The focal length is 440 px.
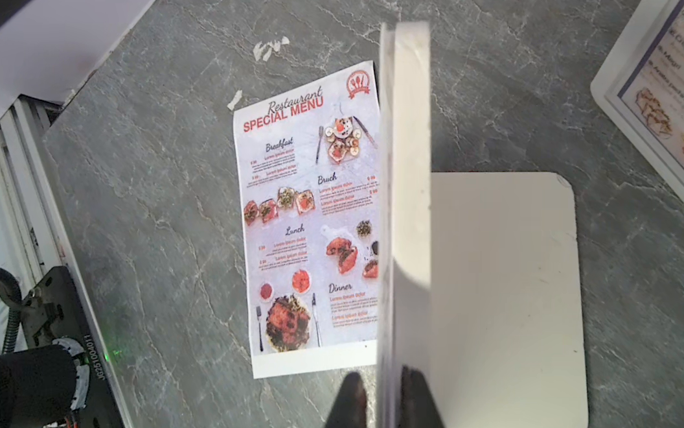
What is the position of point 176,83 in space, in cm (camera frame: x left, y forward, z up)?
(15.9, 42.7, 12.1)

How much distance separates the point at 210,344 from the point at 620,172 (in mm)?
330

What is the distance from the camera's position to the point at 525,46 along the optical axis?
0.918 feet

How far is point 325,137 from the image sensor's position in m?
0.346

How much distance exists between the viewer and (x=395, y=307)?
0.089m

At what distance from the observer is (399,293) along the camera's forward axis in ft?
0.293

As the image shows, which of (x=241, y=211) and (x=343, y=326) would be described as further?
(x=241, y=211)

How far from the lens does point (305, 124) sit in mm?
356

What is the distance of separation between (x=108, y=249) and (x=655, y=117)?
1.522 ft

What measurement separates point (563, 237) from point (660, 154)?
7.0 cm

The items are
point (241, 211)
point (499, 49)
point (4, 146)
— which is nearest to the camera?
point (499, 49)

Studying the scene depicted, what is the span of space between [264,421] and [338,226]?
0.148 m

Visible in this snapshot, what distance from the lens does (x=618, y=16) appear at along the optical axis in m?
0.254

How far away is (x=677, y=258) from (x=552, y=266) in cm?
6.7

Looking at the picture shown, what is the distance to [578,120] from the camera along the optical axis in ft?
0.865

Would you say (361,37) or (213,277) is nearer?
(361,37)

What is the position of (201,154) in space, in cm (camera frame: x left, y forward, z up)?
(12.6, 40.6, 5.3)

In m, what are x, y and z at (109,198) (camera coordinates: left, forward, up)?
(0.230, 0.457, 0.018)

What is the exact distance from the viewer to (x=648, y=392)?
243mm

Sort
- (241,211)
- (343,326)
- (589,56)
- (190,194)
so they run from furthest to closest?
(190,194) > (241,211) > (343,326) > (589,56)

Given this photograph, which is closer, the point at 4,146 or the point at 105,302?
the point at 105,302

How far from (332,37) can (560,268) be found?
23.7cm

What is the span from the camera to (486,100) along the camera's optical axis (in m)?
0.290
